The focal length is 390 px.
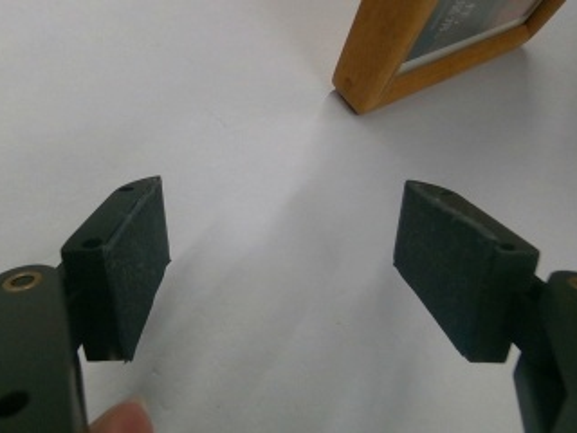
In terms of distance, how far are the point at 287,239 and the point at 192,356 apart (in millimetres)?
49

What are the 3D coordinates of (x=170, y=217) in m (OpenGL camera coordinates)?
(-0.040, 0.000, -0.129)

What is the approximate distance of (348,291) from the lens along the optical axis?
130 millimetres

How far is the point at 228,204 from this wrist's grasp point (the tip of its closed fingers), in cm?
3.3

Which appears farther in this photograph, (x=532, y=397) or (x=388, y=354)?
(x=388, y=354)

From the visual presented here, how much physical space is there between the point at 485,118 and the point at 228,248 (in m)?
0.135

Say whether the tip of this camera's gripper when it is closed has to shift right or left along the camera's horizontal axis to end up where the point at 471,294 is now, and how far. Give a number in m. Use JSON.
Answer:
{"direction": "right", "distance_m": 0.041}

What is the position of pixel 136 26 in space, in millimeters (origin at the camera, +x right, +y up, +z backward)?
(-68, 85, -168)

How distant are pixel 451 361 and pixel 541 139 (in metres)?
0.118

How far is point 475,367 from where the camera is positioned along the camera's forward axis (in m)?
0.127

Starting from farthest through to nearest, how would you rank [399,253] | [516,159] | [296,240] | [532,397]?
[516,159] → [296,240] → [399,253] → [532,397]

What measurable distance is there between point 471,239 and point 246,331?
6.7 cm

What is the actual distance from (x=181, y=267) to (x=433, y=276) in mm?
73

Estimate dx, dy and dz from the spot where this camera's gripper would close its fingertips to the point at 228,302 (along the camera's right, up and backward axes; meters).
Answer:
(-0.014, -0.031, -0.012)

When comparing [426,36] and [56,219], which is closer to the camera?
[56,219]

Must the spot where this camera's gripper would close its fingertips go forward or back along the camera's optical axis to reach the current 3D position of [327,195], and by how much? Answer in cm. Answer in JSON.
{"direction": "forward", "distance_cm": 3.9}

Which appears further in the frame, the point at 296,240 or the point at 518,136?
the point at 518,136

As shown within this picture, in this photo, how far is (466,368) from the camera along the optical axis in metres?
0.126

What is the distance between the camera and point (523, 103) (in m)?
0.195

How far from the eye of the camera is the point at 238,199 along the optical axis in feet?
0.452

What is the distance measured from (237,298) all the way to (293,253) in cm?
2.5

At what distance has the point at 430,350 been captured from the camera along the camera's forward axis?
0.126m

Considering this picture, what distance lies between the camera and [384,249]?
0.140m

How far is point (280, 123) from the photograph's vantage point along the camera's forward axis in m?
0.159

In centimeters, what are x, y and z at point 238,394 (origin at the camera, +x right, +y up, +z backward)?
(-1.4, -5.0, -10.8)

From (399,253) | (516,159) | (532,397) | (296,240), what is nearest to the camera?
(532,397)

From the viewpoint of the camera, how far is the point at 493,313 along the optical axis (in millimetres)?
80
